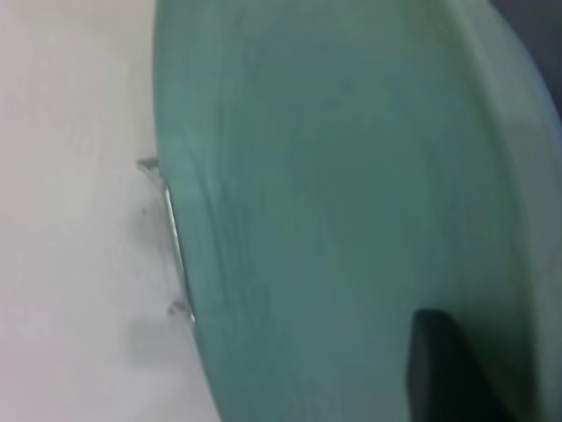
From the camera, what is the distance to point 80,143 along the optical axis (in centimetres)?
31.3

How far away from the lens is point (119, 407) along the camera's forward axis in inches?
12.57

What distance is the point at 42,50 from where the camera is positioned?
1.005ft

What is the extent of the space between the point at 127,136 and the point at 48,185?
0.052 meters

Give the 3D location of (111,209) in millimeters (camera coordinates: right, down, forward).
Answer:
(-98, -3, 318)

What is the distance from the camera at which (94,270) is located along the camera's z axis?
315 millimetres

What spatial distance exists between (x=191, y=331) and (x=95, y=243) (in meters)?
0.079

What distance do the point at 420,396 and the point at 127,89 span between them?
0.265 m

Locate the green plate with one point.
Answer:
[333,194]

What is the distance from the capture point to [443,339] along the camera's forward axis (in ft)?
0.352

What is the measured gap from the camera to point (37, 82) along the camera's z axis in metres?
0.306

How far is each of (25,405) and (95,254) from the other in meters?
0.092

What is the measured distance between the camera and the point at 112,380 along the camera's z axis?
31.8 centimetres

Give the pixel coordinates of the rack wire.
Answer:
[176,237]

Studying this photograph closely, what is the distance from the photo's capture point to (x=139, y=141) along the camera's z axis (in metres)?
0.322

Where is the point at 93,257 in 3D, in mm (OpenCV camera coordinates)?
(-107, 24, 315)
